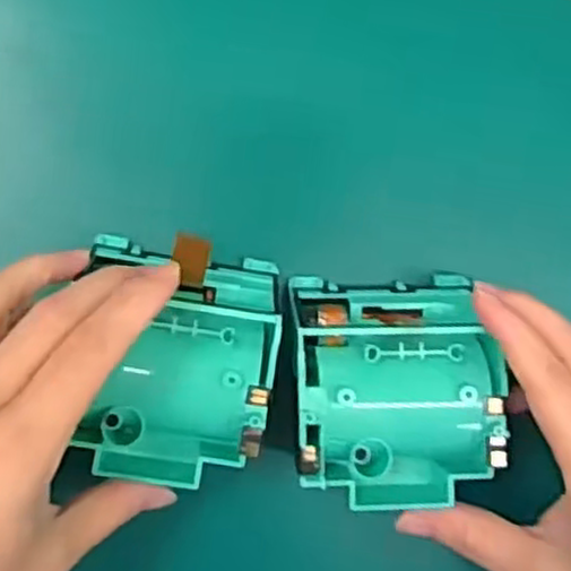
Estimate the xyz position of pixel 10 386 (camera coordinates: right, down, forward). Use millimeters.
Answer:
(-79, 29, 235)

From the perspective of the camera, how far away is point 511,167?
0.818m

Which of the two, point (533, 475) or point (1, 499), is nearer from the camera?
point (1, 499)

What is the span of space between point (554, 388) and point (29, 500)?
16.6 centimetres

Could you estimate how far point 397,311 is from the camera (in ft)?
1.000

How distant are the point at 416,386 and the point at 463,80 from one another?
59.8cm

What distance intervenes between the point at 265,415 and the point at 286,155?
1.978 feet

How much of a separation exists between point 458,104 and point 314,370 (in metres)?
0.601

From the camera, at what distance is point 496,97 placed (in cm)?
80.7

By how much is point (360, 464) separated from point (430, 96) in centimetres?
60.9

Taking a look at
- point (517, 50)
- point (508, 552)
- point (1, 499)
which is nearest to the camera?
point (1, 499)

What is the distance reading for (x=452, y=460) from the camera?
29.1 cm

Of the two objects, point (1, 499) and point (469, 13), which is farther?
point (469, 13)

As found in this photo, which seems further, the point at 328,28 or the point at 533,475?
the point at 328,28

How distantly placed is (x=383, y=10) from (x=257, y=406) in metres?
0.637

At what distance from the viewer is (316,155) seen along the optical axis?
0.854m

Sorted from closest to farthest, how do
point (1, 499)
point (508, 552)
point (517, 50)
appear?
point (1, 499) < point (508, 552) < point (517, 50)

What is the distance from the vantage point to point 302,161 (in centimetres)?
85.4

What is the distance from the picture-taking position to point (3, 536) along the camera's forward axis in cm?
22.9

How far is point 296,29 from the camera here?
2.745 feet

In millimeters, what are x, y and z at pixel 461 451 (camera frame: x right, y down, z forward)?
(62, 58, 290)

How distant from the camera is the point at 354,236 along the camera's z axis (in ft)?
2.849

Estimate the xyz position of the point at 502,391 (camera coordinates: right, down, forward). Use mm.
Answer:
(77, 37, 290)
